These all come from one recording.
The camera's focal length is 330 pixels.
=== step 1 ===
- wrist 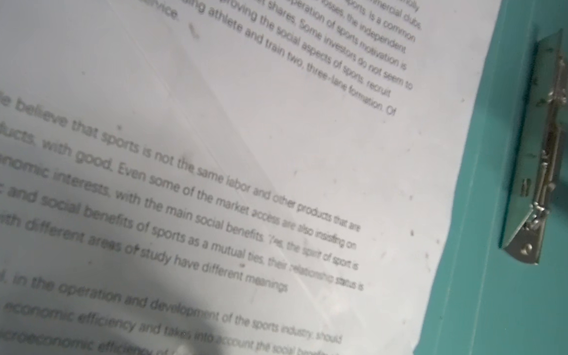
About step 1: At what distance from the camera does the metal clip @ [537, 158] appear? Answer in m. 0.185
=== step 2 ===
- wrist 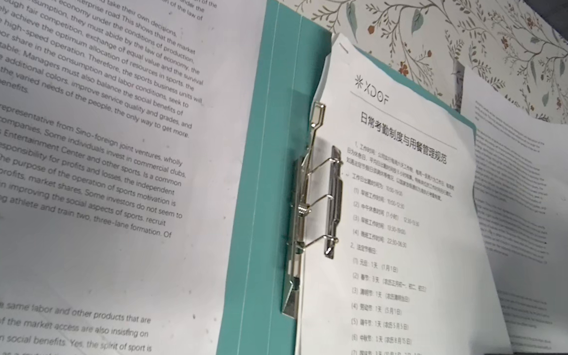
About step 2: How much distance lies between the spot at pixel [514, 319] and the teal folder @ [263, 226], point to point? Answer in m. 0.317
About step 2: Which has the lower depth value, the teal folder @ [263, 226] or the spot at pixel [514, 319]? teal folder @ [263, 226]
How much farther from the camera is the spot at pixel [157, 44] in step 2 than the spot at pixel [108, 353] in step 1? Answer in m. 0.108
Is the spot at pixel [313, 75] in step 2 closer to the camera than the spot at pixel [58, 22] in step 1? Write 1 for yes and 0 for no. 0
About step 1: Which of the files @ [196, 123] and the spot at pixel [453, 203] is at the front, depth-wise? files @ [196, 123]
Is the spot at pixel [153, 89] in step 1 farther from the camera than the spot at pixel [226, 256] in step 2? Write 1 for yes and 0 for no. 0
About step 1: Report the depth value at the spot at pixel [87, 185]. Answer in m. 0.081
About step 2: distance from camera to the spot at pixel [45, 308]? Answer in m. 0.125
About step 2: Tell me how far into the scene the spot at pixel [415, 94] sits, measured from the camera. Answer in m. 0.343
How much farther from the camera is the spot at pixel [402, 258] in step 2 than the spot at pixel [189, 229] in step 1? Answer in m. 0.191
